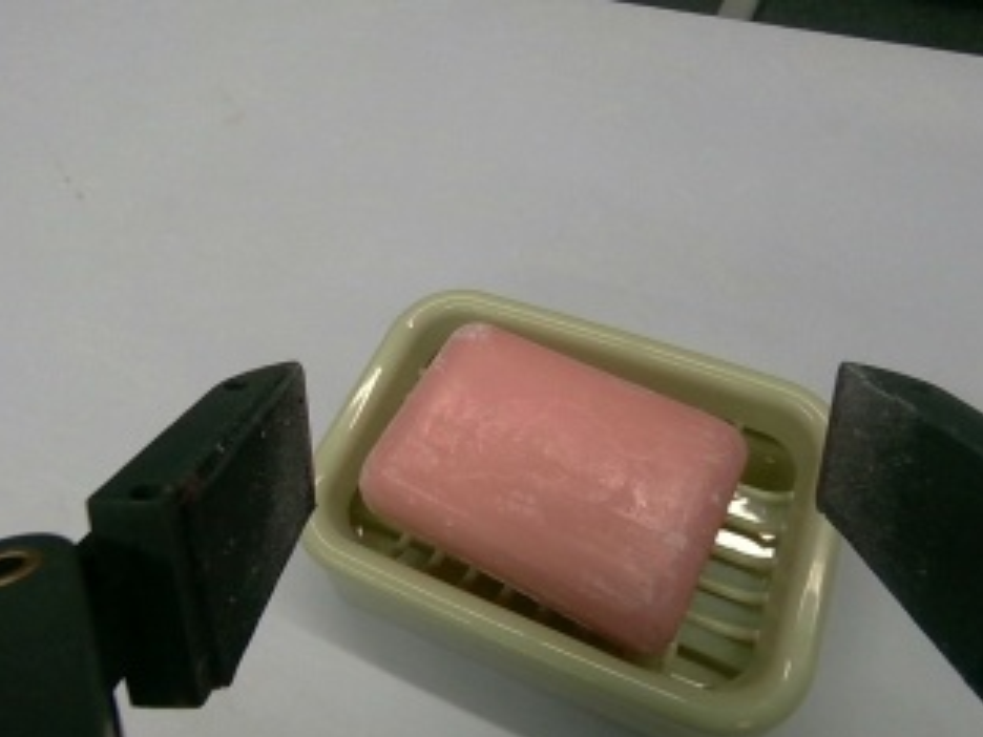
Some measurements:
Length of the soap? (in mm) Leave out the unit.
74
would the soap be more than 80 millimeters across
No.
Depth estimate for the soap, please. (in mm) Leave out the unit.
149
